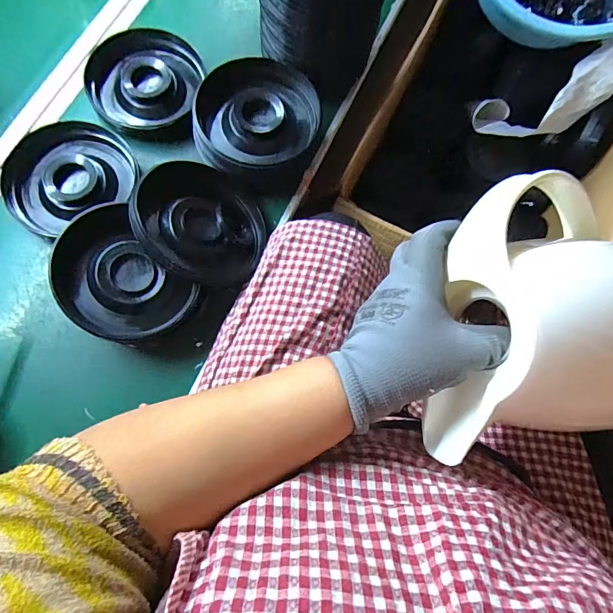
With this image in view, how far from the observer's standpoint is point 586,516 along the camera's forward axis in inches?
14.81

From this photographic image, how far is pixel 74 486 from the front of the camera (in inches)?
8.04

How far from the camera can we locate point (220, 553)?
20.1 centimetres

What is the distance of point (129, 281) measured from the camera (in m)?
0.45

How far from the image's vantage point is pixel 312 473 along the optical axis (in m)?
0.25

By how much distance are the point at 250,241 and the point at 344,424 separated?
0.31 meters

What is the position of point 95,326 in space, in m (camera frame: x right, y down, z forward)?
(-0.230, 0.022, 0.433)

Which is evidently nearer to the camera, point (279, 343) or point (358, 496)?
point (358, 496)

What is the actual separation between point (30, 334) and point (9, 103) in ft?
1.16

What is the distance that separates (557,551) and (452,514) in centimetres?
6.9

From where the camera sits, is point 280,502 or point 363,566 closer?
point 363,566

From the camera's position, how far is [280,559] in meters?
0.20

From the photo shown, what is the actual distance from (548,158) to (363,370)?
0.78m

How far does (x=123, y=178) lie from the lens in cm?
51.7

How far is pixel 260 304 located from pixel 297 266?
0.06 m

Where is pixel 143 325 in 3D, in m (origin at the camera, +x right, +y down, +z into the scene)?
(-0.185, 0.022, 0.451)

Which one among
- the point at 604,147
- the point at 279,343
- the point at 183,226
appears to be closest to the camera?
the point at 279,343

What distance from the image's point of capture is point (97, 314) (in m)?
0.44

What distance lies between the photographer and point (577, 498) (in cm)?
38.0

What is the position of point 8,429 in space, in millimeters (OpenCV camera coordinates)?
(-328, 136, 437)

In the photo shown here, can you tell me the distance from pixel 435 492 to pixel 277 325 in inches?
8.50

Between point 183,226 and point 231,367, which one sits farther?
point 183,226

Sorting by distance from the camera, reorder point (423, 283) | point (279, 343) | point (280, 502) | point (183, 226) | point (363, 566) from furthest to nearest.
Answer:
point (183, 226) > point (279, 343) > point (423, 283) > point (280, 502) > point (363, 566)
